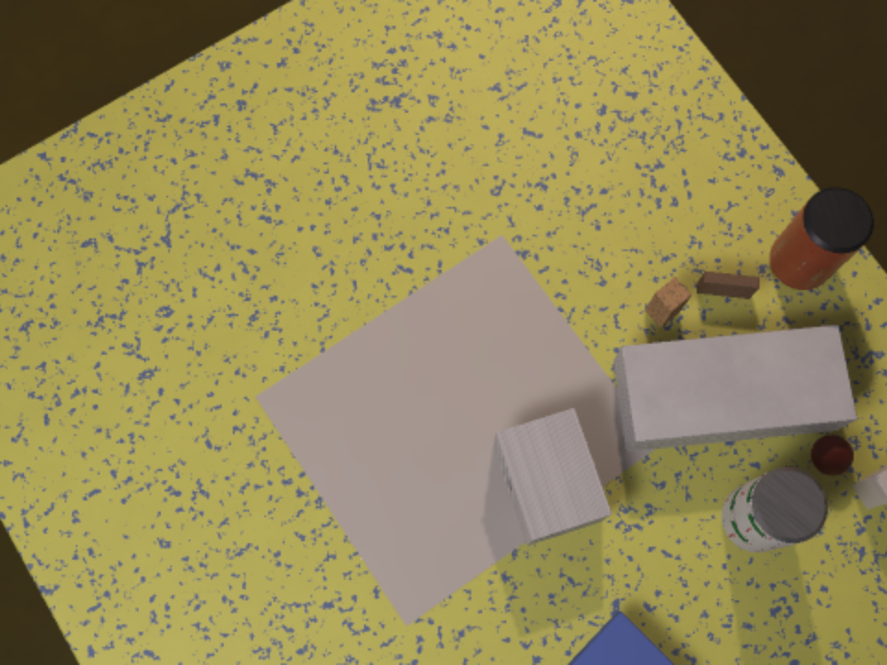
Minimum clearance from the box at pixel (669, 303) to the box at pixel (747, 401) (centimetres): 2.9
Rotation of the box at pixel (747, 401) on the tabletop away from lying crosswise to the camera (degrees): 6
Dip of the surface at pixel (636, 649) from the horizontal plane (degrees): 0
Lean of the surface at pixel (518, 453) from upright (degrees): 90
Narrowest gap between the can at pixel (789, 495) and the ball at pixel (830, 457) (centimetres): 4.2
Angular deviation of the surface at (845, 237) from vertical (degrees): 89
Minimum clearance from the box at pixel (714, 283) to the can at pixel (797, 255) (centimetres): 2.9
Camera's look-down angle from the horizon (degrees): 75
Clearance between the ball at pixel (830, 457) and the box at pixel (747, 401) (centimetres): 0.6
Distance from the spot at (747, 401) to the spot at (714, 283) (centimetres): 12.8
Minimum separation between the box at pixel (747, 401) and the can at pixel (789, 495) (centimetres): 4.4
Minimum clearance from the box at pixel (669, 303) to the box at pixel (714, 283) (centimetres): 2.7
